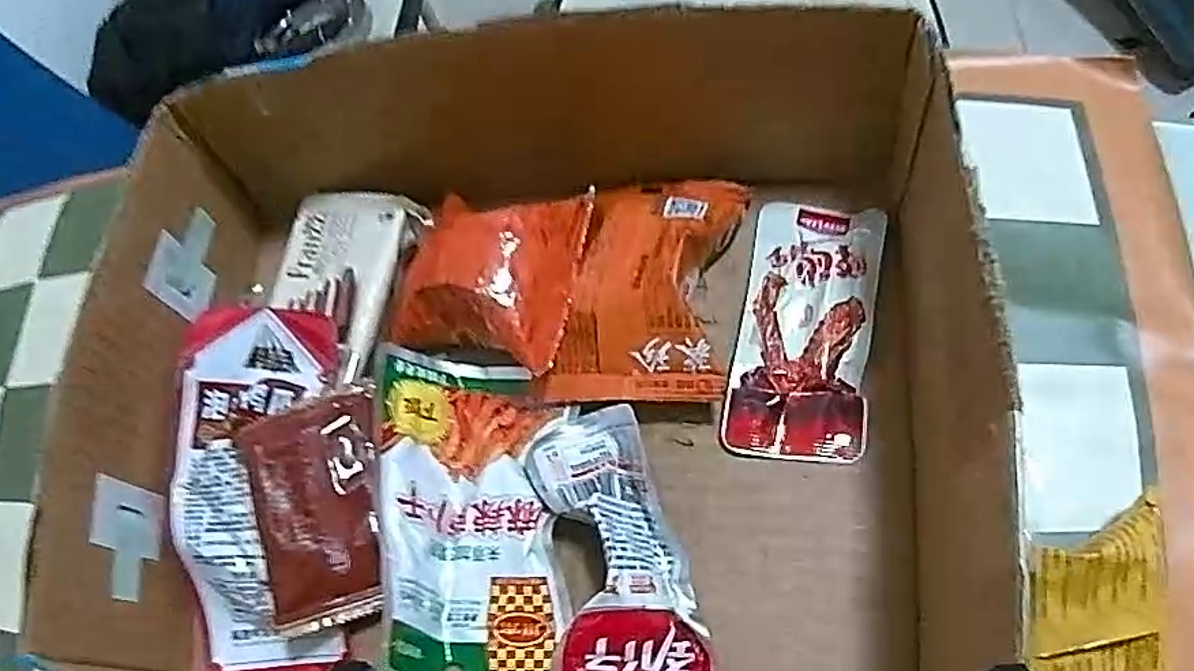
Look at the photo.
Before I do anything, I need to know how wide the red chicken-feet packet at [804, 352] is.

Around 55 millimeters across.

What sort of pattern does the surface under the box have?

It has a checked pattern of pale and grey-green squares with an orange border.

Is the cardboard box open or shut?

The cardboard box is open at the top, so you can see the packets inside.

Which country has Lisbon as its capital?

Portugal

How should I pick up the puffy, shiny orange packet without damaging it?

Grip it gently by its sealed edge or lightly around the middle, because squeezing hard could burst it or crush what's inside.

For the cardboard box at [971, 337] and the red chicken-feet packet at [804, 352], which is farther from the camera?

The red chicken-feet packet is the farther one.

